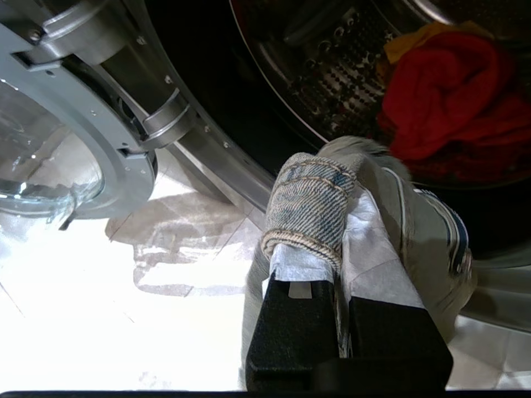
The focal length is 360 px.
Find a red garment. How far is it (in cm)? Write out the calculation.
Location: (453, 101)
Endpoints: (382, 102), (513, 86)
Span in the image = √((513 − 382)² + (102 − 86)²) = 132 px
Actual span ≈ 20.3 cm
Distance = focal length × actual span / span in the image = 360 × 20.3 / 132 = 55.4 cm
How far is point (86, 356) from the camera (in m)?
0.916
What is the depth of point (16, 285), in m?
1.093
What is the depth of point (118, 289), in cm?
98.2
